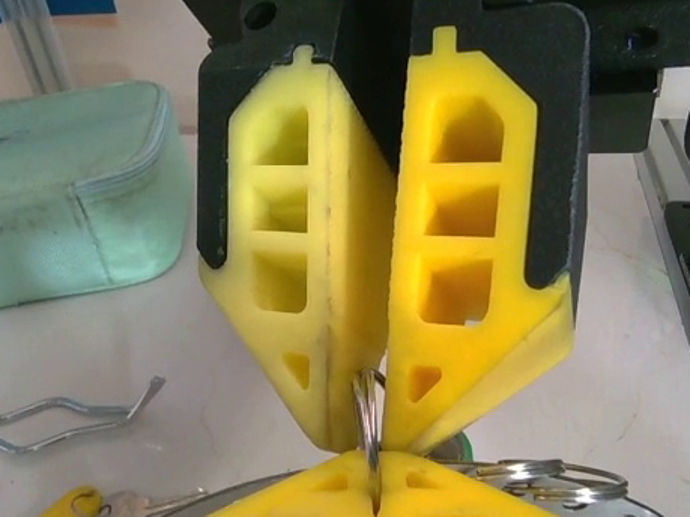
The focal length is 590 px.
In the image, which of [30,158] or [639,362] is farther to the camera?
[30,158]

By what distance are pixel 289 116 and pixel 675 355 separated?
1.042 feet

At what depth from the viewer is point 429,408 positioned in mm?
87

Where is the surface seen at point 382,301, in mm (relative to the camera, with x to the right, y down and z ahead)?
(8, 8, 117)

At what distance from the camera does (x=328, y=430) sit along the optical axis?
0.094 meters

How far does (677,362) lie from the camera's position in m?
0.327

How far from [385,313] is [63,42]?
82.8cm

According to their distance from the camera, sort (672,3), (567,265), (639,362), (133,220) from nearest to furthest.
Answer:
(567,265) < (672,3) < (639,362) < (133,220)

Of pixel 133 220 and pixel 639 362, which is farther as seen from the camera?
pixel 133 220

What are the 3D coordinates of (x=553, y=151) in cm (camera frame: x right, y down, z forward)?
(2.9, -1.5, 8.1)

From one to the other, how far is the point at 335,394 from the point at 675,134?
61.8cm

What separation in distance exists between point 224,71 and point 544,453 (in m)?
0.254

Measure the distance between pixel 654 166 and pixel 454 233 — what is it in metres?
0.522

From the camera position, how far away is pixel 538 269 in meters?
0.081

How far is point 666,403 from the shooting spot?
303mm

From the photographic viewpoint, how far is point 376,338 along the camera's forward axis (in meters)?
0.114

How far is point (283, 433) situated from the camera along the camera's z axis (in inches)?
12.41

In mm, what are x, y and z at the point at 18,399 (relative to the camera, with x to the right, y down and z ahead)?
(-194, 84, 356)

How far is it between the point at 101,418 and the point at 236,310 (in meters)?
0.276

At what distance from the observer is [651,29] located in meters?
0.106

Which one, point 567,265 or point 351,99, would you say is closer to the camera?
point 567,265

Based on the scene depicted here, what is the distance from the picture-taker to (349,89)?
0.331 ft

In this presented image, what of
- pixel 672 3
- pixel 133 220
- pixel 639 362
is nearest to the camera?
pixel 672 3
